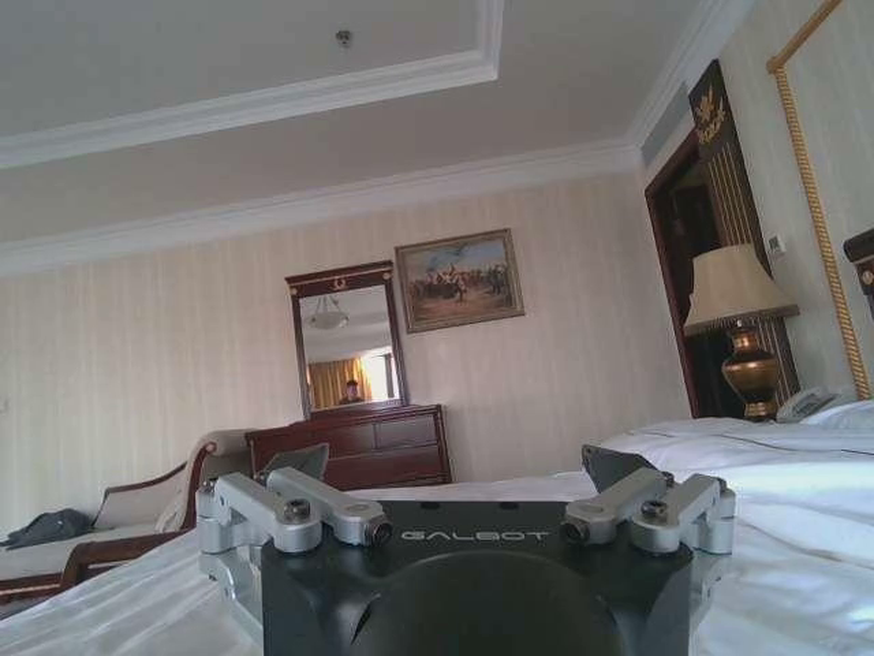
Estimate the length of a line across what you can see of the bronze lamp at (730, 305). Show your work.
Real span ≈ 55.5 cm
Edge pixels: (696, 257), (778, 372)
Apparent span = √((778 - 696)² + (372 - 257)²) = 141 px
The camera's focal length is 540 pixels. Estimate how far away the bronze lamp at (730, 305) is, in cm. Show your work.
Depth = focal length · real span / apparent span = 540 · 55.5 / 141 = 212.6 cm
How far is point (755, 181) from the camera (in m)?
2.265
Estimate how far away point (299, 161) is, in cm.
323.0
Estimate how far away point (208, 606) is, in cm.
65.5
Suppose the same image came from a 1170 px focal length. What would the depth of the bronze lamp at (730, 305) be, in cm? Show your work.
Depth = focal length · real span / apparent span = 1170 · 55.5 / 141 = 460.5 cm
